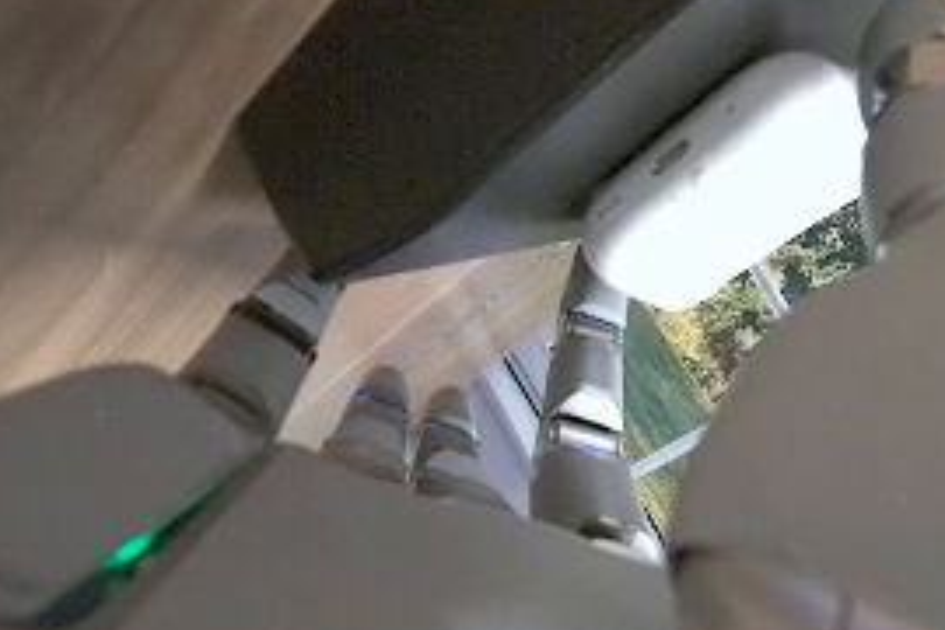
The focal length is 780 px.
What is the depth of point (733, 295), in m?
0.614
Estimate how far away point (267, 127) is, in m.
0.126
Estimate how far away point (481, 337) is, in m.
0.512
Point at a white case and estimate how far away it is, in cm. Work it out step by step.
Pixel: (726, 176)
Edge pixels: (687, 121), (774, 248)
Apparent size = sqrt((774 - 687)**2 + (248 - 121)**2) = 154 px
Real size ~ 2.9 cm
Depth = focal length * real size / apparent size = 780 * 2.9 / 154 = 14.7 cm
